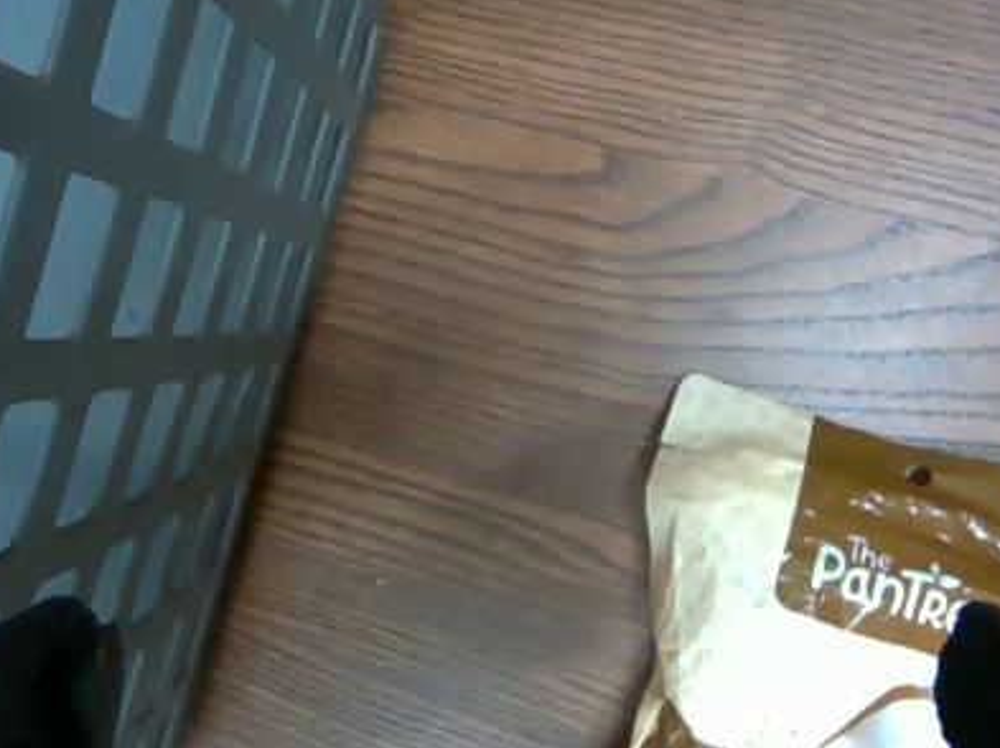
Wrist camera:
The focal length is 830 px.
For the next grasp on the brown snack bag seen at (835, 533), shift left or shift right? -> Right, judging by the image.
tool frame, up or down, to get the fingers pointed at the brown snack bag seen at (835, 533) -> You'd move down.
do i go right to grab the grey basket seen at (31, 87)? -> no
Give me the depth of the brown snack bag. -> 24.1 cm from the camera.
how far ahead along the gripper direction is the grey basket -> Around 4.8 cm forward.
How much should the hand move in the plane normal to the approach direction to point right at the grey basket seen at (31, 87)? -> Move the gripper 6.4 cm left and 5.6 cm up.
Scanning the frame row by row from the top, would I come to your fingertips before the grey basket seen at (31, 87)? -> No.
